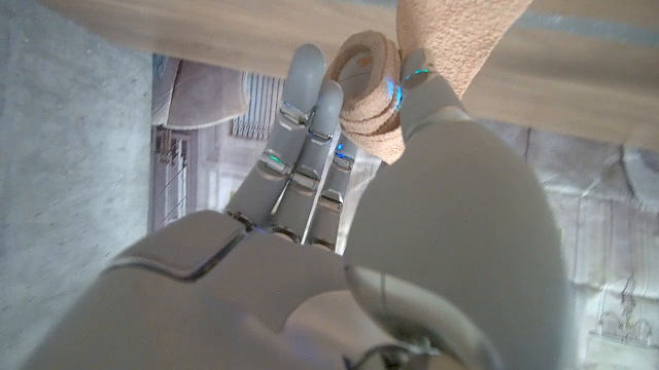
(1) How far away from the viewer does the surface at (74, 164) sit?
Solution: 49.2 cm
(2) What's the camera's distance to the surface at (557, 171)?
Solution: 43.9 cm
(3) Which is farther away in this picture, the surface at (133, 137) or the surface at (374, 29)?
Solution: The surface at (133, 137)
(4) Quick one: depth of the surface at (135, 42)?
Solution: 47.4 cm
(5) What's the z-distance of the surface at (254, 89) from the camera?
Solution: 52.5 cm
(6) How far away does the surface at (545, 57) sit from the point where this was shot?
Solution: 24.3 cm
